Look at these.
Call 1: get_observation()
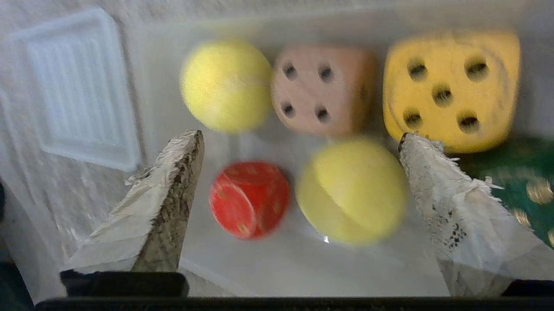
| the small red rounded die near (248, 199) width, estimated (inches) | 2.5 |
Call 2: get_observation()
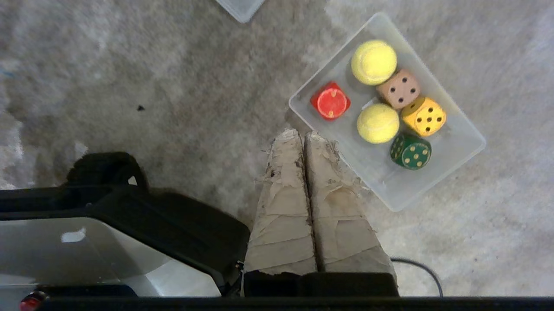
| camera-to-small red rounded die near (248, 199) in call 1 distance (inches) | 8.2 |
